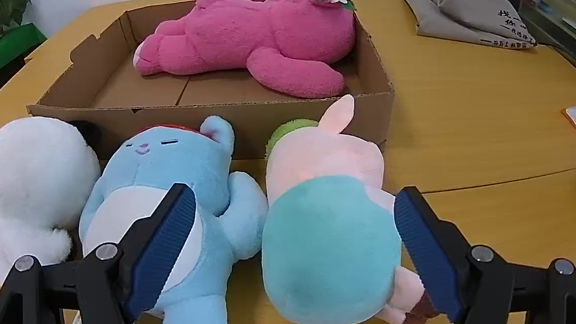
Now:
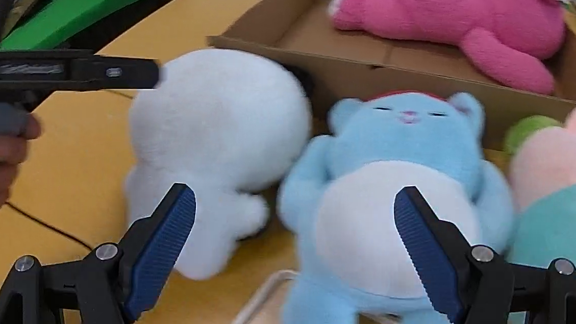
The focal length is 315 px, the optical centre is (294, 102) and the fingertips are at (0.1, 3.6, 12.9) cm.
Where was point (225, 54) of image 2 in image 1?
[29, 122]
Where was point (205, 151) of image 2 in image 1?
[19, 201]
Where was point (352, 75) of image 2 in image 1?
[126, 119]
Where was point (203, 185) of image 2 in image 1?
[26, 227]
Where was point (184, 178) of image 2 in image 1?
[12, 223]
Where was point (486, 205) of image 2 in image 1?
[228, 212]
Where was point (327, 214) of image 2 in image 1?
[89, 234]
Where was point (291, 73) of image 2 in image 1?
[76, 128]
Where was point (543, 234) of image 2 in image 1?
[271, 233]
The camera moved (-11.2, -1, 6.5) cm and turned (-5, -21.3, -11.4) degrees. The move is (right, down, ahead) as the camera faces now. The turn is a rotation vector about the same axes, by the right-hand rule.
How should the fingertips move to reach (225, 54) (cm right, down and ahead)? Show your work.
In image 1: (29, 122)
Lens distortion: too large to triangulate
Depth by eye ~ 25.6 cm
Right of the camera = (x - centre x) * depth / focal length = (225 - 294) * 25.6 / 315 = -5.6 cm
Down from the camera = (y - centre y) * depth / focal length = (54 - 102) * 25.6 / 315 = -3.9 cm
From the fingertips = (right, down, depth) - fingertips = (-5.6, -3.9, 25.6) - (0.1, 3.6, 12.9) = (-5.7, -7.5, 12.7) cm
Would closing now pinch that exact spot? no
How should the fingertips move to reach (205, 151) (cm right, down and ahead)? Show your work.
In image 1: (19, 201)
Lens distortion: too large to triangulate
Depth by eye ~ 21.4 cm
Right of the camera ~ -6.3 cm
Down from the camera ~ 3.5 cm
From the fingertips = (right, down, depth) - fingertips = (-6.3, 3.5, 21.4) - (0.1, 3.6, 12.9) = (-6.4, -0.1, 8.5) cm
Would closing now pinch that exact spot? no
